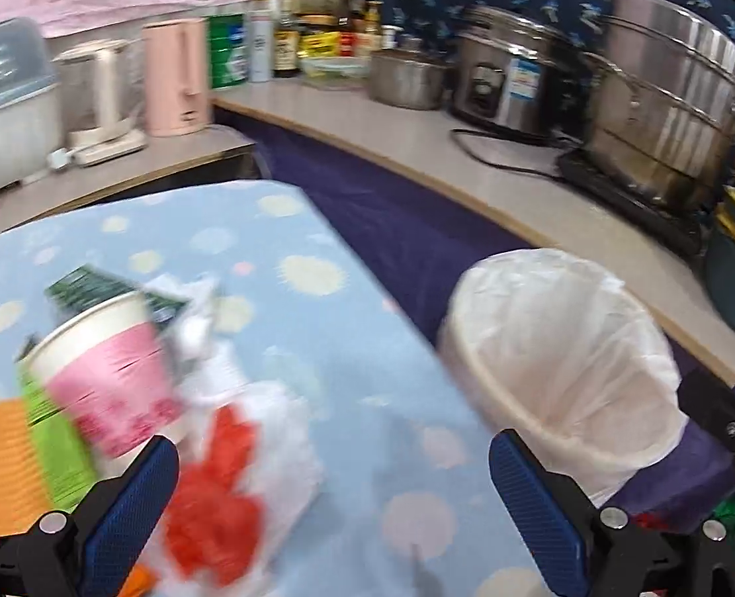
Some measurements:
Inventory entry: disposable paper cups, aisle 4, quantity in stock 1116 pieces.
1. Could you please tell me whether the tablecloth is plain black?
No, it isn't.
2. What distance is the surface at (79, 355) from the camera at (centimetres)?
16.6 centimetres
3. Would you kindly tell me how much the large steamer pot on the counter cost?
I'm afraid the photo can't tell me what the steamer pot cost.
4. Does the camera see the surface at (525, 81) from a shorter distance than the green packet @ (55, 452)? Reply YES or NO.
NO
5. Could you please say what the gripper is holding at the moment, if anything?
Nothing; its jaws are open.
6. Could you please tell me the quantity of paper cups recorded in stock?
The entry records 1116 pieces in stock.
